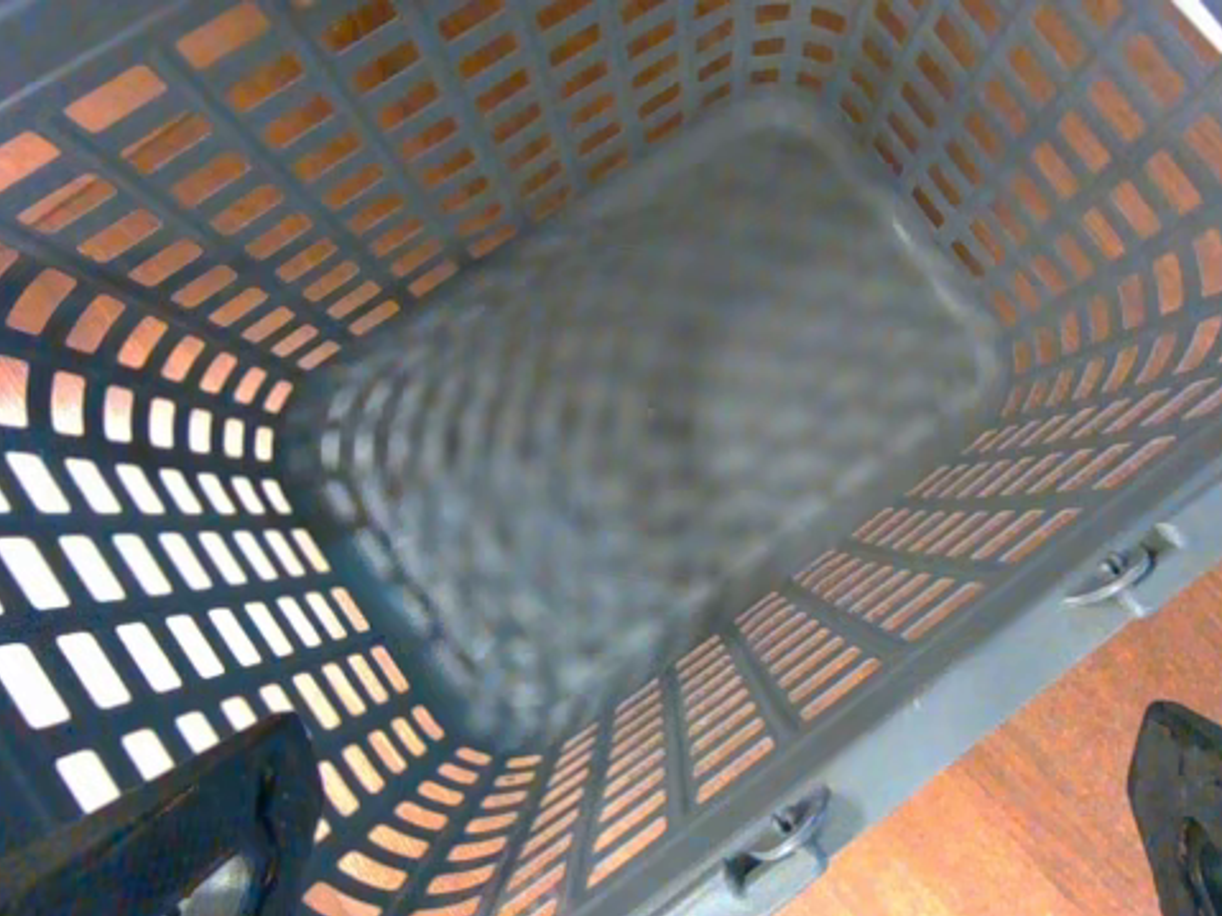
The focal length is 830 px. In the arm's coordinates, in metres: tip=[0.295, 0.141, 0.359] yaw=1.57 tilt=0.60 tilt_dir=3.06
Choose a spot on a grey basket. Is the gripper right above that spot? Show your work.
Grey basket: pixel (1128, 246)
Spot straight below the gripper: (695, 618)
Error right in the picture ≈ 0.174 m
Error up in the picture ≈ 0.157 m
Picture right, in the arm's axes = (cos(yaw), sin(yaw)) = (cos(1.57), sin(1.57)) = (0.001, 1.000)
Picture up, in the arm's axes = (-sin(yaw), cos(yaw)) = (-1.000, 0.001)
Move = error right × picture right + error up × picture up = 0.174 × (0.001, 1.000) + 0.157 × (-1.000, 0.001) = (-0.157, 0.174) m
Goal = tip + move = (0.295, 0.141) + (-0.157, 0.174) = (0.138, 0.315) m
Length of the move = √((-0.157)² + 0.174²) = 0.234 m
Lined up (within 0.02 m)? 0.234 ≥ 0.02, so no
